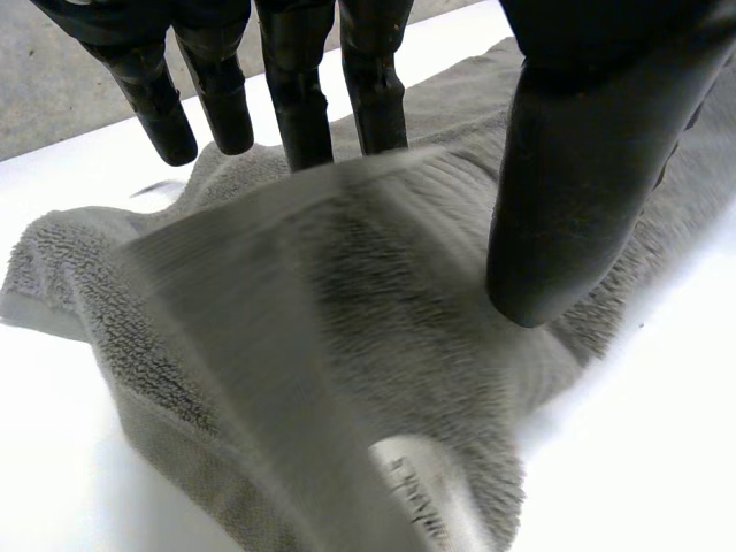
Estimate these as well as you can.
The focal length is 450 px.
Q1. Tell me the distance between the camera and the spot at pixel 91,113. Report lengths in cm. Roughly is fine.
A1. ~59 centimetres

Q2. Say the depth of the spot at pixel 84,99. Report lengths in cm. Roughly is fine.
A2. ~58 centimetres

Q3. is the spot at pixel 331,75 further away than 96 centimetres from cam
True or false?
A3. false

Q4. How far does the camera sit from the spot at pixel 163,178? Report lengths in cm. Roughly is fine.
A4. ~49 centimetres

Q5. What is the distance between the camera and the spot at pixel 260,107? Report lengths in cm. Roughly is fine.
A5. ~59 centimetres

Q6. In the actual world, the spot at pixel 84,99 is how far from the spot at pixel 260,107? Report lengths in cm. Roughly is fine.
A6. ~23 centimetres

